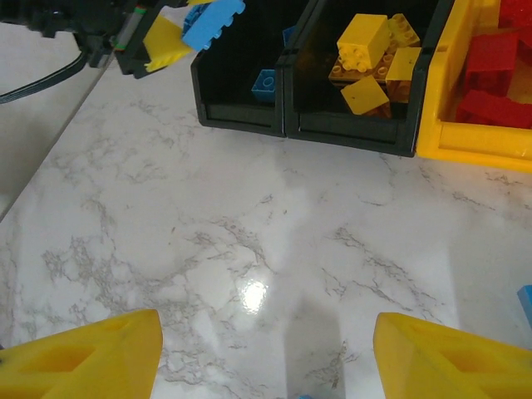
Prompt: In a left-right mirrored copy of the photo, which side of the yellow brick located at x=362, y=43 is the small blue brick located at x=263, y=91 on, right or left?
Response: right

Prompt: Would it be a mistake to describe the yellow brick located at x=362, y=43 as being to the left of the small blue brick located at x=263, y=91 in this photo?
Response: yes

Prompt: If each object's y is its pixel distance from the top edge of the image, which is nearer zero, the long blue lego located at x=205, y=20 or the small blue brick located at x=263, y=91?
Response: the long blue lego

